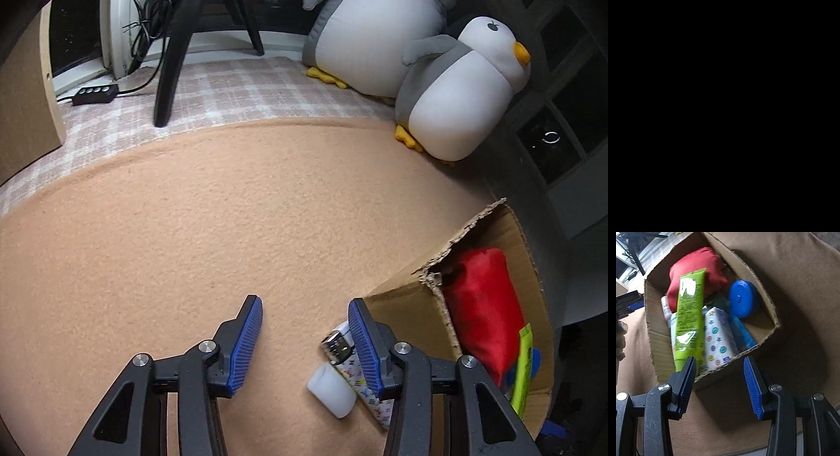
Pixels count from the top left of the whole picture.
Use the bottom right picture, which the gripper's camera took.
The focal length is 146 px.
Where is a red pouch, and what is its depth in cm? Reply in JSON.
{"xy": [695, 269], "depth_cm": 22.8}
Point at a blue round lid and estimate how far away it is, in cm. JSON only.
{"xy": [739, 298], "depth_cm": 18.7}
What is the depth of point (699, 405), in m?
0.201
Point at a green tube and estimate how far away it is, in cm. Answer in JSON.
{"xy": [689, 314], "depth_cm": 19.3}
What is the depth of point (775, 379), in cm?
16.5
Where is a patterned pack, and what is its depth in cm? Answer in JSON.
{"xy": [718, 340], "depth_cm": 17.1}
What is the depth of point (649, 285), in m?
0.295
